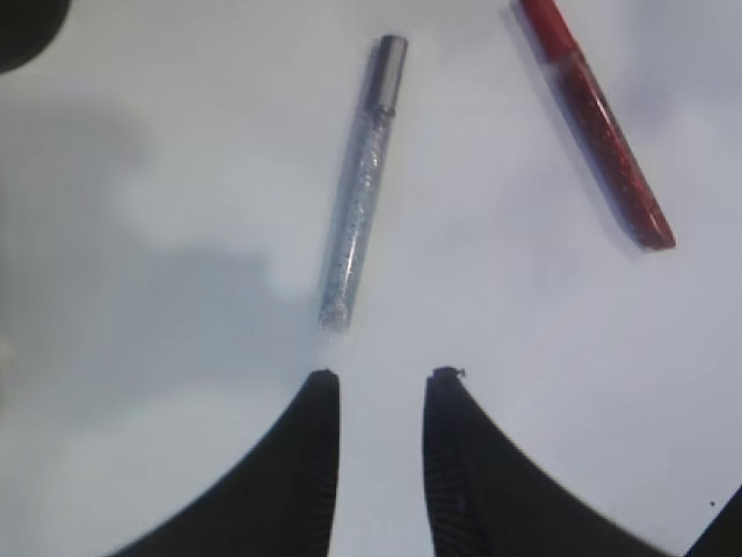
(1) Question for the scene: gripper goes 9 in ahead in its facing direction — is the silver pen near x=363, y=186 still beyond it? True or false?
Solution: false
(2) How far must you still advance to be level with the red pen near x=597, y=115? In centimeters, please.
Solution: 15.1
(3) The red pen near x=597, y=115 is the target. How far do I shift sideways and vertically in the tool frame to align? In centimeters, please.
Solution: right: 9.4; up: 4.2
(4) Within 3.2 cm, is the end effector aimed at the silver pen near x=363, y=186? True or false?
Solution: true
